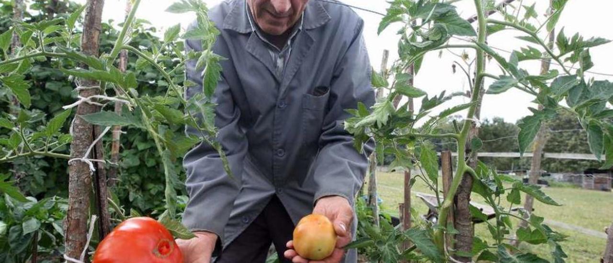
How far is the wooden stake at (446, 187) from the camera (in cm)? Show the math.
Edge pixels: (445, 150), (451, 247)
True span ≈ 24.9 cm
Span in the image = √((451 − 445)² + (247 − 150)²) = 97 px
Focal length ≈ 470 px
Distance = focal length × true span ÷ span in the image = 470 × 24.9 ÷ 97 = 120.6 cm
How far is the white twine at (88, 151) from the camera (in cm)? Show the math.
Edge pixels: (68, 164), (111, 126)
True span ≈ 10.4 cm
Span in the image = √((111 − 68)² + (164 − 126)²) = 57 px
Distance = focal length × true span ÷ span in the image = 470 × 10.4 ÷ 57 = 85.8 cm
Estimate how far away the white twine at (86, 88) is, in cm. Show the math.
Edge pixels: (75, 88), (99, 86)
True span ≈ 4.6 cm
Span in the image = √((99 − 75)² + (88 − 86)²) = 24 px
Distance = focal length × true span ÷ span in the image = 470 × 4.6 ÷ 24 = 90.1 cm
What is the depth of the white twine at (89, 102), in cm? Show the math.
Edge pixels: (62, 107), (132, 104)
True span ≈ 12.7 cm
Span in the image = √((132 − 62)² + (107 − 104)²) = 70 px
Distance = focal length × true span ÷ span in the image = 470 × 12.7 ÷ 70 = 85.3 cm
